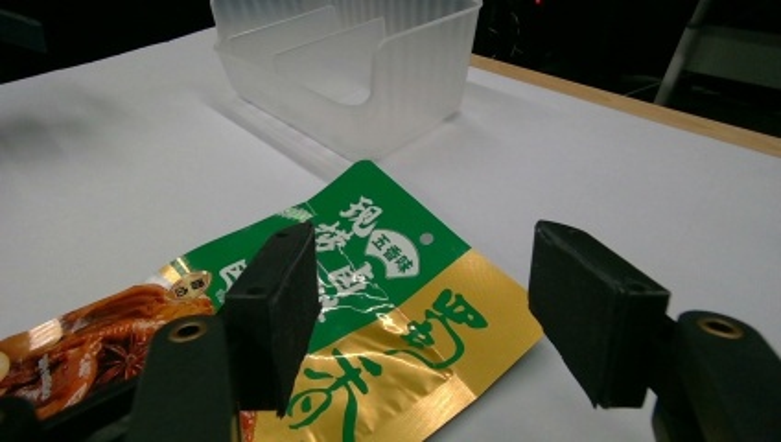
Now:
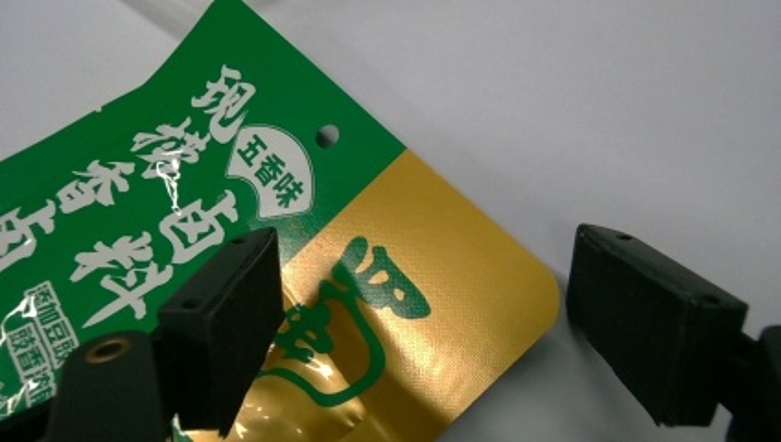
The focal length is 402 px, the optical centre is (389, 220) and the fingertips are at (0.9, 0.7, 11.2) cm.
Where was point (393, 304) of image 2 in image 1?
[467, 321]
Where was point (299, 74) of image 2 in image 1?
[408, 205]
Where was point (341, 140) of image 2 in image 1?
[435, 241]
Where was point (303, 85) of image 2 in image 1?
[411, 211]
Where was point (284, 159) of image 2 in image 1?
[401, 248]
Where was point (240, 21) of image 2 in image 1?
[371, 174]
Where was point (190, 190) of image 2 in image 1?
[342, 260]
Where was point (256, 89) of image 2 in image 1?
[383, 210]
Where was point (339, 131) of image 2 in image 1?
[433, 236]
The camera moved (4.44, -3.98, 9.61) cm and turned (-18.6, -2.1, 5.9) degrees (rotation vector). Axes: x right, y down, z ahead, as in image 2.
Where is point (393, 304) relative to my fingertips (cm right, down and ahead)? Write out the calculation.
Same point in image 1: (467, 321)
Lens distortion: small
Without the rotation = (467, 321) rotated by (18.6, 2.1, -5.9) degrees = (484, 180)
Shift in y = 180 - 304 = -124 px
Pixels from centre = 180 - 220 = -40 px
Depth = (focal length · move down - pixels from centre · move ahead) / shift = (402 · (-3.98) - (-40) · 9.61) / (-124) = (-1599.96 - (-384.4)) / (-124) = -1215.56 / (-124) = 9.8 cm
Right of the camera = (x - centre x) · depth / focal length = (393 - 389) · 9.8 / 402 = 0.1 cm
Down from the camera = (y - centre y) · depth / focal length = (304 - 220) · 9.8 / 402 = 2.0 cm
Offset = (right, down, depth) - fingertips = (0.1, 2.0, 9.8) - (0.9, 0.7, 11.2) = (-0.8, 1.3, -1.4) cm
If I closed now, would that point be between the fingertips? yes
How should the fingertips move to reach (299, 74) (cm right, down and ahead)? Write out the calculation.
Same point in image 1: (408, 205)
Lens distortion: small
Without the rotation = (408, 205) rotated by (18.6, 2.1, -5.9) degrees = (416, 65)
Shift in x = 416 - 299 = 117 px
Pixels from centre = 416 - 389 = 27 px
Depth = (focal length · move right - pixels from centre · move ahead) / shift = (402 · 4.44 - 27 · 9.61) / 117 = (1784.88 - 259.47) / 117 = 1525.41 / 117 = 13.0 cm
Right of the camera = (x - centre x) · depth / focal length = (299 - 389) · 13.0 / 402 = -2.9 cm
Down from the camera = (y - centre y) · depth / focal length = (74 - 220) · 13.0 / 402 = -4.7 cm
Offset = (right, down, depth) - fingertips = (-2.9, -4.7, 13.0) - (0.9, 0.7, 11.2) = (-3.8, -5.4, 1.8) cm
If I closed now, would that point be between the fingertips? no
